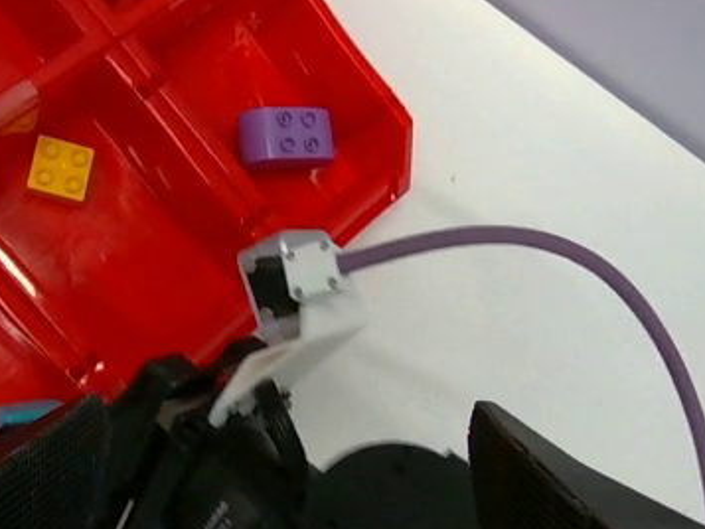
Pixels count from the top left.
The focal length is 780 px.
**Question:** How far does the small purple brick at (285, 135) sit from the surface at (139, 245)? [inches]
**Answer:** I get 4.4 inches.

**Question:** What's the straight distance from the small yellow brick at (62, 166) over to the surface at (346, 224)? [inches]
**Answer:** 6.9 inches or so.

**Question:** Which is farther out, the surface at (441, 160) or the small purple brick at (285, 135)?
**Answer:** The surface at (441, 160) is more distant.

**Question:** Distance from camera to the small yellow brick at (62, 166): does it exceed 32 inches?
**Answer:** No

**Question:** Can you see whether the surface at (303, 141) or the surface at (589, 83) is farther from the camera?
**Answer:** The surface at (589, 83) lies farther out.

